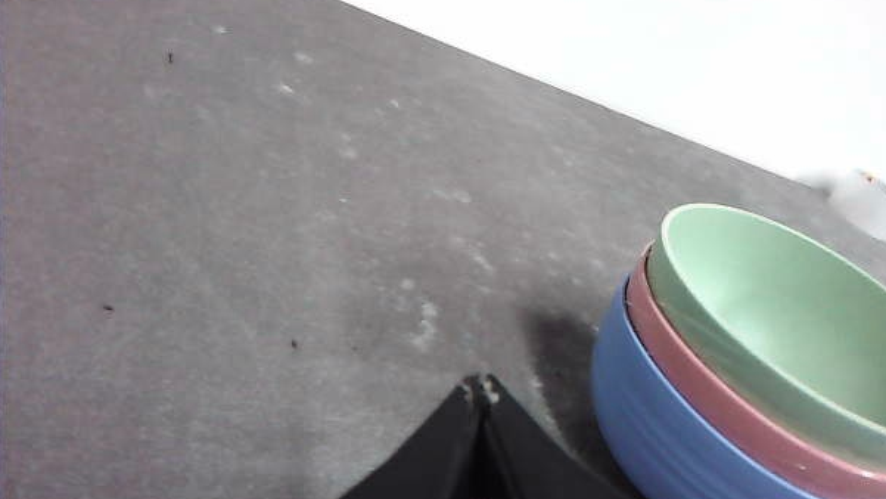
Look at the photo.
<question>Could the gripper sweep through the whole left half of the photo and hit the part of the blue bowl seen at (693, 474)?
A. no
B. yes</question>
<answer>A</answer>
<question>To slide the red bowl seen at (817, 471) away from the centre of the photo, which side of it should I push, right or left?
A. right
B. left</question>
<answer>B</answer>
